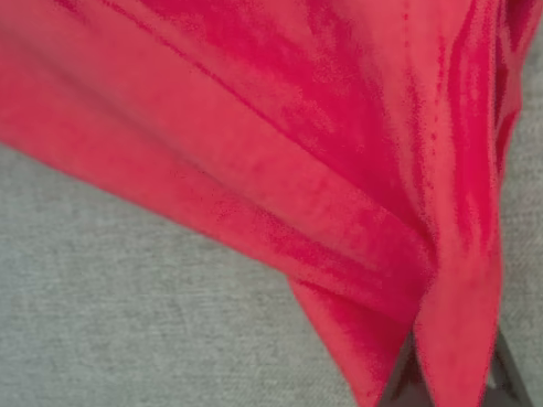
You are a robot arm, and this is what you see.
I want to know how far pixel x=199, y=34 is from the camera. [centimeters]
Depth: 12.5 cm.
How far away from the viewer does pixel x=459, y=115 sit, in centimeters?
8.9 cm from the camera.
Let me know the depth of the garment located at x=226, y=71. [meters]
Maybe 0.122 m.
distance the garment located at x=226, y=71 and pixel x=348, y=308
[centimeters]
My estimate is 5.5 cm.
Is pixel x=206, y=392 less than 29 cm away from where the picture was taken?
Yep.
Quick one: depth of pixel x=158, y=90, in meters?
It's 0.126 m away.
